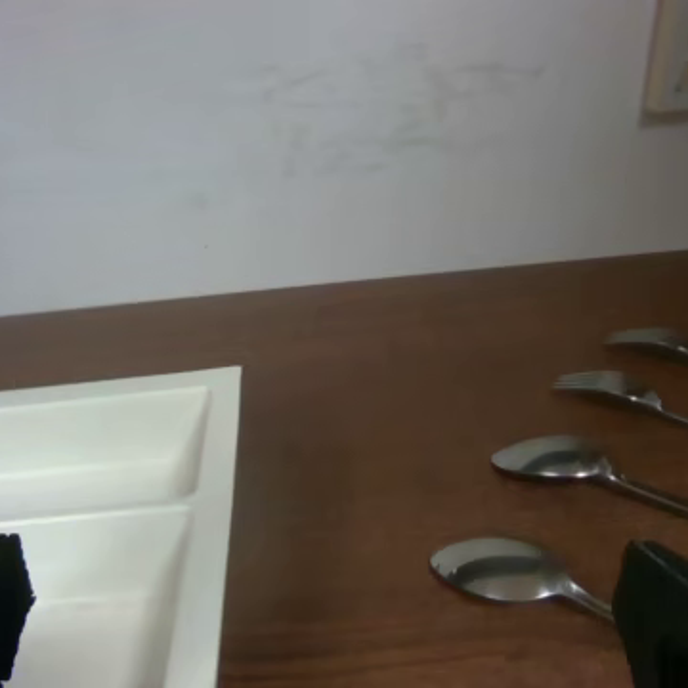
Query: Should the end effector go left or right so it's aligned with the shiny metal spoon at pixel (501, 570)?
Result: Right
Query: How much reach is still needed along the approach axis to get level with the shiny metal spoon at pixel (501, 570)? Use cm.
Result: About 16.0 centimetres
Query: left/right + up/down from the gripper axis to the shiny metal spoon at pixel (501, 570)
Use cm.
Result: Right by 9.1 centimetres; down by 15.9 centimetres
